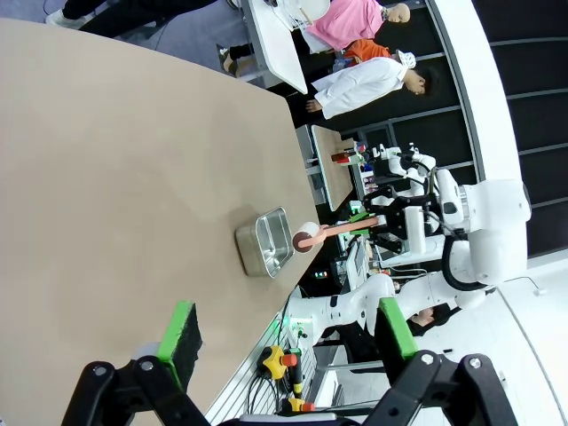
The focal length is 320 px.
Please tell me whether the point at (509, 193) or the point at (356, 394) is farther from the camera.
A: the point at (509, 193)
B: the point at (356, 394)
B: the point at (356, 394)
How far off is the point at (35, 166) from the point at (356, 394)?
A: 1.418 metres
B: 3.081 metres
B: 3.081 metres
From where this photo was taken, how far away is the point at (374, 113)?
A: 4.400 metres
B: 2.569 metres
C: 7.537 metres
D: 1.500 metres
A: 4.400 metres
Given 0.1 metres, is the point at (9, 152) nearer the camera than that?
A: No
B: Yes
A: No
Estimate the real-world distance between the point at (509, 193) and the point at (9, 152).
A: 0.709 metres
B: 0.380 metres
A: 0.709 metres
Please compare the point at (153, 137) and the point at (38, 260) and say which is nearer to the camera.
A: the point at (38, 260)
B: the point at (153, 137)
A: the point at (38, 260)
